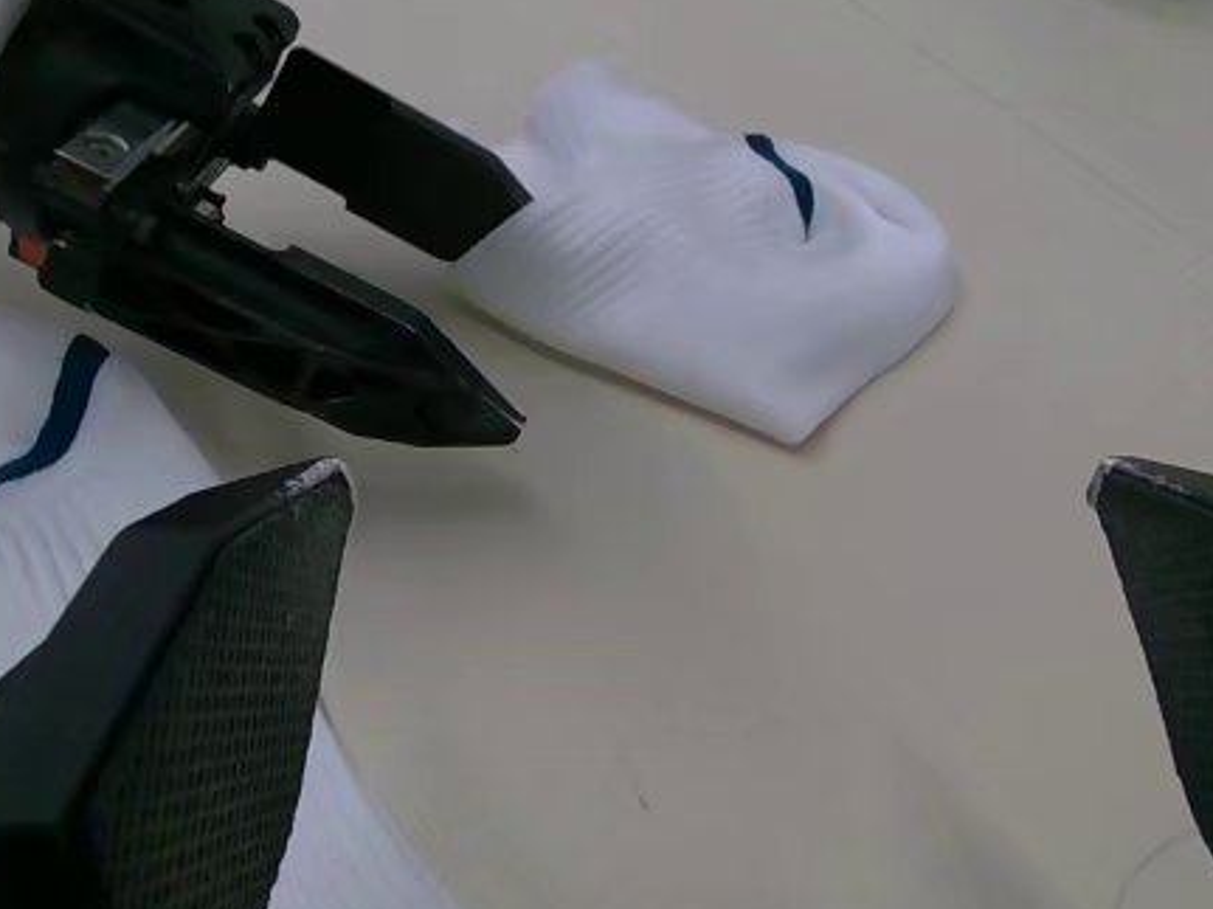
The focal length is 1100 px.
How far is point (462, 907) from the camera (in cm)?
16.4
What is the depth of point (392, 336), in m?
0.196
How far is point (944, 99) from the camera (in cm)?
34.8
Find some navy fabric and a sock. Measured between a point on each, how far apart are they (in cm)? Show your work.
Navy fabric: at (85, 358), depth ≈ 22.9 cm
Sock: at (755, 274), depth ≈ 27.3 cm
Offset in the image plane ≈ 14.6 cm
Depth offset = 27.3 − 22.9 = 4.4 cm
Total distance = √(offset in the image plane² + depth offset²) = √(14.6² + 4.4²) = 15.2 cm
